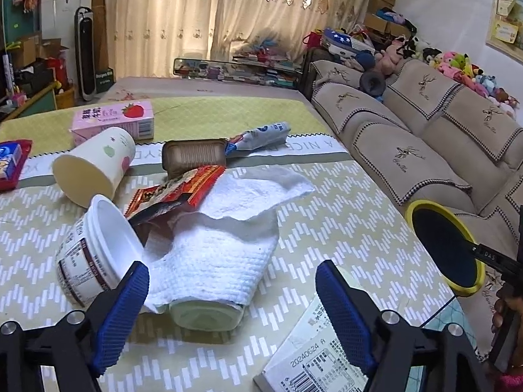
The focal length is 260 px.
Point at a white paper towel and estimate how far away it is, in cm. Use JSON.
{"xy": [218, 252], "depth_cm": 17.1}
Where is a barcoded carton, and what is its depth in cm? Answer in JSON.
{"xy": [135, 117], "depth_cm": 33.0}
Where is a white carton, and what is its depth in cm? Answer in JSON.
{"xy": [310, 383], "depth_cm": 13.1}
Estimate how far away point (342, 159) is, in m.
0.393
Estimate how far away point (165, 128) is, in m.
0.382
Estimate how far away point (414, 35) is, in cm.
154.0
